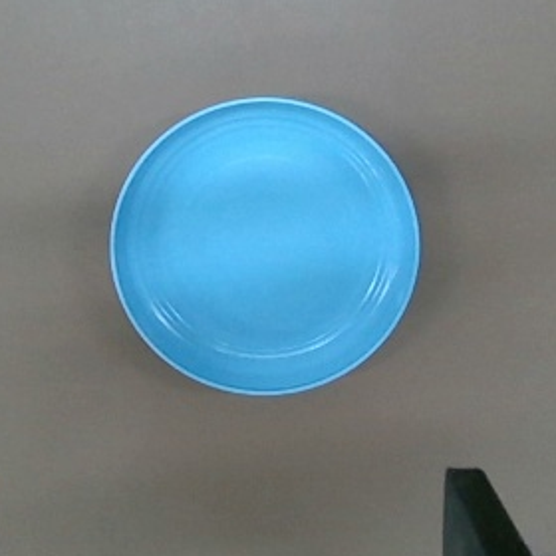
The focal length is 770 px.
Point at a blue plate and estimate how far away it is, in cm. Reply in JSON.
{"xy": [269, 235], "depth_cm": 50.9}
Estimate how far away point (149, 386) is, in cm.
53.6
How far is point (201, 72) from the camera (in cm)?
49.4
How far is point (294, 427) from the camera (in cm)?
54.4
